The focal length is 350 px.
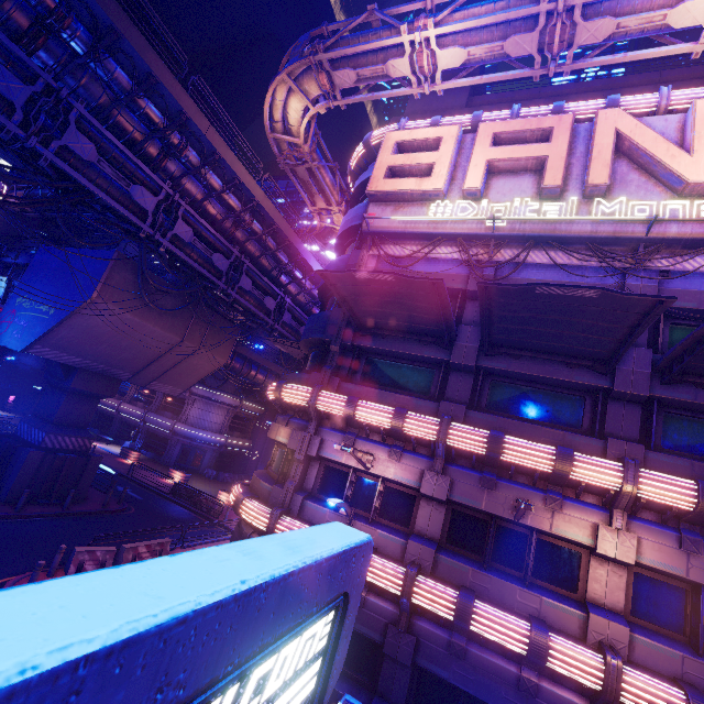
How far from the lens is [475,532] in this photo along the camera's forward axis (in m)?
11.6

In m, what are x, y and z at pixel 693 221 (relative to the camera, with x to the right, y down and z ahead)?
(10.51, -4.01, 10.83)

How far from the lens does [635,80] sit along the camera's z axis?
16.6m

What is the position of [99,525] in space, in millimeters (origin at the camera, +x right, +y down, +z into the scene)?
(-13761, 9444, 19188)

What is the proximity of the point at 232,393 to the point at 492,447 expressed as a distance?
3594cm

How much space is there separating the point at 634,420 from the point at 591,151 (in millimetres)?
9147

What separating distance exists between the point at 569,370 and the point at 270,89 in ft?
63.7

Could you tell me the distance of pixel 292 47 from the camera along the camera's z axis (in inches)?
705

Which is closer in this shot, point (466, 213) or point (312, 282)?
point (466, 213)

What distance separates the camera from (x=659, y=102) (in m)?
12.8

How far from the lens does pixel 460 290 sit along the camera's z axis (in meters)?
14.1

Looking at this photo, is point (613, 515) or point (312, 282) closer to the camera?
point (613, 515)

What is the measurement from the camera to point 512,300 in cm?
963

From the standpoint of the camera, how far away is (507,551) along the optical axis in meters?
11.1

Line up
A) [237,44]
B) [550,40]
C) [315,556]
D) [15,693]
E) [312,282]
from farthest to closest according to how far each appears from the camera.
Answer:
1. [237,44]
2. [312,282]
3. [550,40]
4. [315,556]
5. [15,693]

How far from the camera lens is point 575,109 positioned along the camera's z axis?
14.0 meters

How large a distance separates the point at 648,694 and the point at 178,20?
9230 cm

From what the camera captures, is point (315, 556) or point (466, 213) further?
point (466, 213)

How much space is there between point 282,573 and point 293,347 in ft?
68.3

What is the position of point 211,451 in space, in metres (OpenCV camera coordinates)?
(-15.95, 11.32, 40.03)

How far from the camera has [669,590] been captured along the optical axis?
955 centimetres

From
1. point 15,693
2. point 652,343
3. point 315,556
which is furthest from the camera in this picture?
point 652,343

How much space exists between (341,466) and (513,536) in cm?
624
